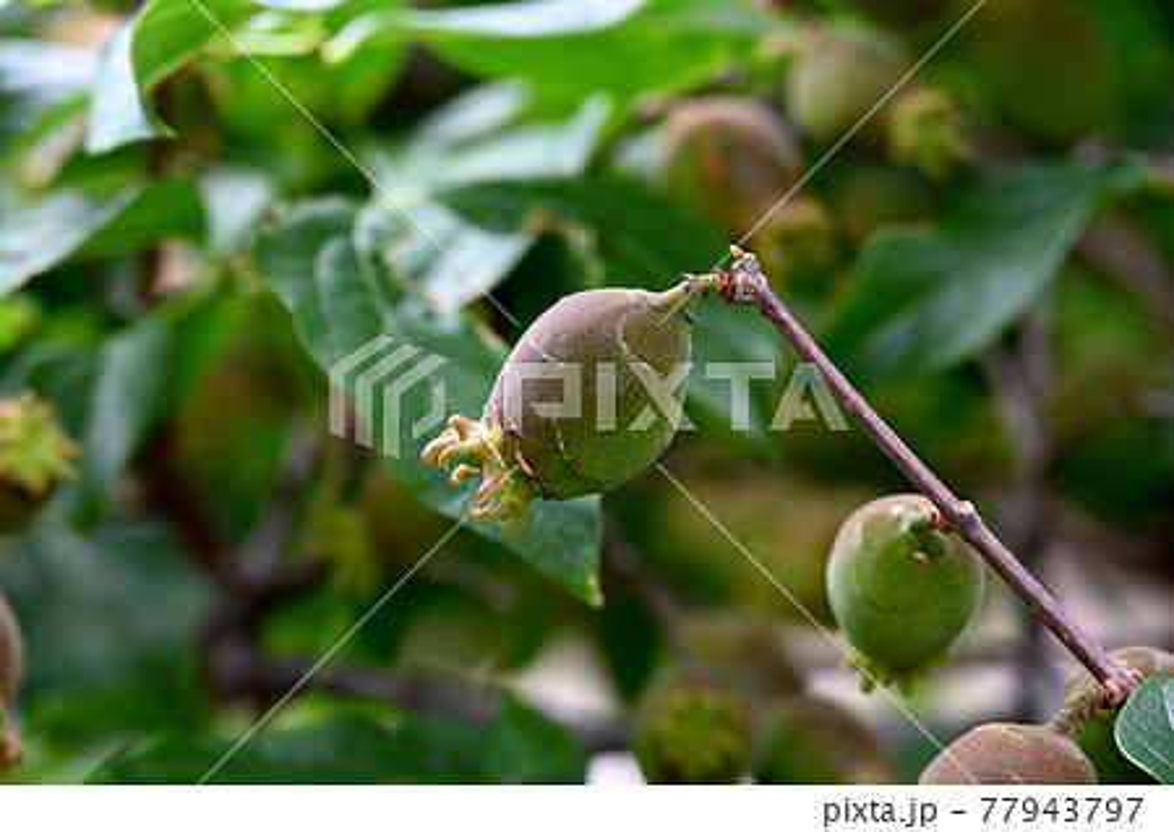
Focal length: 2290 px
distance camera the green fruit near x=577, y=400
Approximately 27 centimetres.

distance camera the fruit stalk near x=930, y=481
Approximately 26 centimetres.

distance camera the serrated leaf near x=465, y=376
Approximately 32 centimetres.

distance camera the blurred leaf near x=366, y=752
Approximately 35 centimetres.

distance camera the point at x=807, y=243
Approximately 40 centimetres.

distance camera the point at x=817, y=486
Approximately 46 centimetres.

